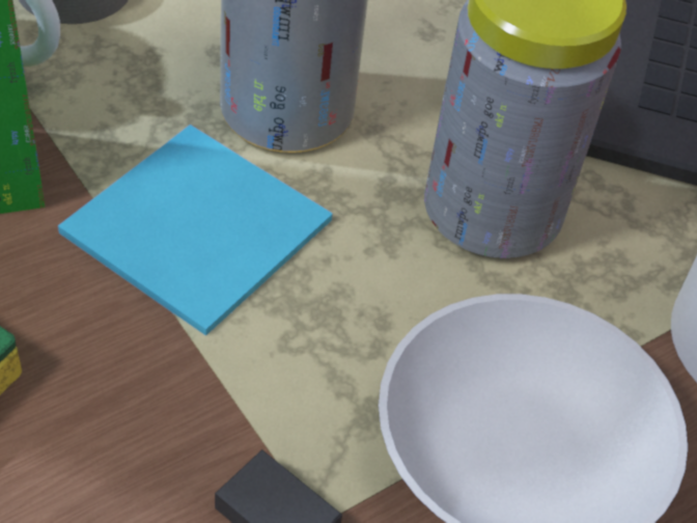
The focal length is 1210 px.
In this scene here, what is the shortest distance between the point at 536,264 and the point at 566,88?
0.350 feet

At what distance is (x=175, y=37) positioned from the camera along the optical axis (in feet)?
2.057

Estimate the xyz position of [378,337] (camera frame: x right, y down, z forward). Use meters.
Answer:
(0.013, 0.032, 0.514)

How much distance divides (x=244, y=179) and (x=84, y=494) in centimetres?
17.1

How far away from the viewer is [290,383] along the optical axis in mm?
495

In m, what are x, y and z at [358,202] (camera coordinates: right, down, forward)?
(0.005, -0.027, 0.563)

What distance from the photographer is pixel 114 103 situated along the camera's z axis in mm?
592

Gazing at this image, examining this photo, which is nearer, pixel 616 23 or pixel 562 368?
pixel 616 23

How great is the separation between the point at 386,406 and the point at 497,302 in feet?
0.232

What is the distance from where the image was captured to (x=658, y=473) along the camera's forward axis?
45.7 centimetres

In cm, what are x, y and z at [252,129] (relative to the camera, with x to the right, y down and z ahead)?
(-4.5, -6.2, 56.9)

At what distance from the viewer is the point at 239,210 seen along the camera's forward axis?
0.547m

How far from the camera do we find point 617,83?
0.615m

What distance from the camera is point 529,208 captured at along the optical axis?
517mm

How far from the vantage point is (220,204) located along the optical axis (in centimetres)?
54.8

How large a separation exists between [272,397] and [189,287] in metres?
0.063

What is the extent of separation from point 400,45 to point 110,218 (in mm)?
192

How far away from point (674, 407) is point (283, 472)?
0.152m

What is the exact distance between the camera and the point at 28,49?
22.42 inches
